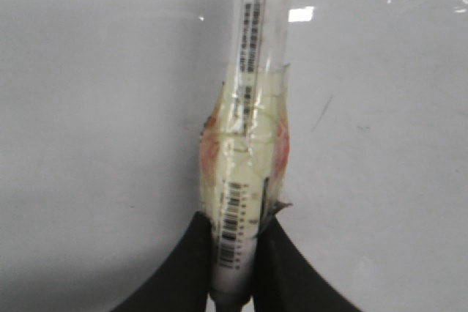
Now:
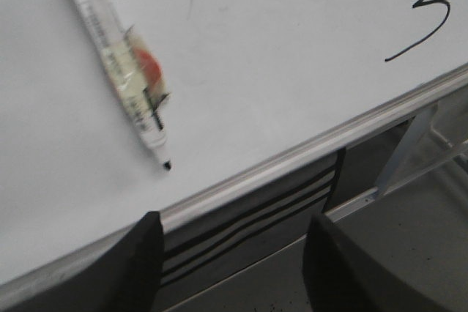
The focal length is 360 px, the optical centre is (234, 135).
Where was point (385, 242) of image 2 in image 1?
out of view
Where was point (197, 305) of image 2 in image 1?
out of view
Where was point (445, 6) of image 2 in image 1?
out of view
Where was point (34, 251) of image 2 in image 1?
out of view
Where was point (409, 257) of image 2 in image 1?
out of view
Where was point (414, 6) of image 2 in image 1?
out of view
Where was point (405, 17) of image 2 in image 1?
out of view
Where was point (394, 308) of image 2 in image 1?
on the gripper
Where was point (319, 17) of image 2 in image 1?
out of view
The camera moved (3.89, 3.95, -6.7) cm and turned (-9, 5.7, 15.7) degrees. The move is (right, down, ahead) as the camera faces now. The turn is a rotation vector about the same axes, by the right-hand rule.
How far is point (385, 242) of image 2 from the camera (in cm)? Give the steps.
Same point in image 1: out of view, so can't triangulate
Depth by eye ≈ 107.6 cm
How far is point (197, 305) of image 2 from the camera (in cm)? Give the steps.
Same point in image 1: out of view, so can't triangulate
Depth by eye ≈ 100.7 cm
